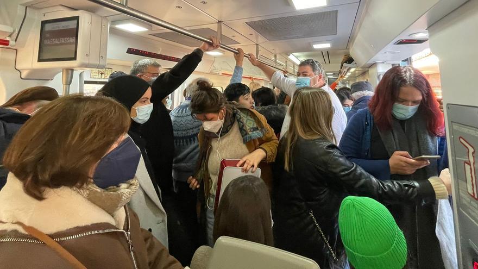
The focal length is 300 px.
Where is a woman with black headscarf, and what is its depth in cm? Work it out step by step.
Location: (145, 173)
Edge pixels: (127, 76), (166, 246)
Size in the image = sqrt((166 - 127)^2 + (246 - 76)^2) = 174 px
Physical size ≈ 77.2 cm
Distance = focal length * physical size / size in the image = 300 * 77.2 / 174 = 133.1 cm
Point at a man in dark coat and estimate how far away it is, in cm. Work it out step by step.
Location: (165, 138)
Edge pixels: (156, 61), (183, 265)
Size in the image = sqrt((183 - 156)^2 + (265 - 61)^2) = 206 px
Physical size ≈ 112.7 cm
Distance = focal length * physical size / size in the image = 300 * 112.7 / 206 = 164.1 cm
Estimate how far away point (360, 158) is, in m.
1.450
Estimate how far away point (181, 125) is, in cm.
178.4
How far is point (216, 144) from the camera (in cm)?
156.0
